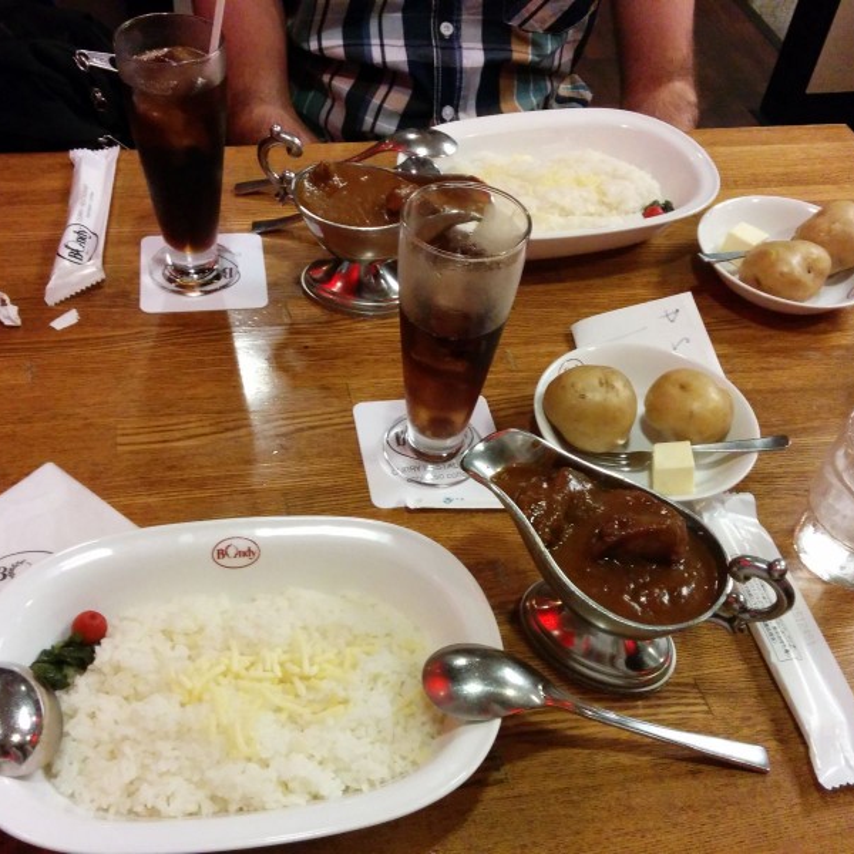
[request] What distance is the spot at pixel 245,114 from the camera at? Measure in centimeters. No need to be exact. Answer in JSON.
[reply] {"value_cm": 122}
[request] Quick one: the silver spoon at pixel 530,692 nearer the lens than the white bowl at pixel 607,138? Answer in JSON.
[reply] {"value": true}
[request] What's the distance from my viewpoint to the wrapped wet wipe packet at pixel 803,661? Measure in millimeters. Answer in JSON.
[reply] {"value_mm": 691}
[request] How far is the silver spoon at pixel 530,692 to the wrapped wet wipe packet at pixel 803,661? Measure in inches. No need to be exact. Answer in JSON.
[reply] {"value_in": 7}
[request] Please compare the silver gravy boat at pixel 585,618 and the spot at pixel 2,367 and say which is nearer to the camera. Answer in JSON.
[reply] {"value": "silver gravy boat at pixel 585,618"}
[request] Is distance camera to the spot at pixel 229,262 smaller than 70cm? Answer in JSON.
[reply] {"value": false}
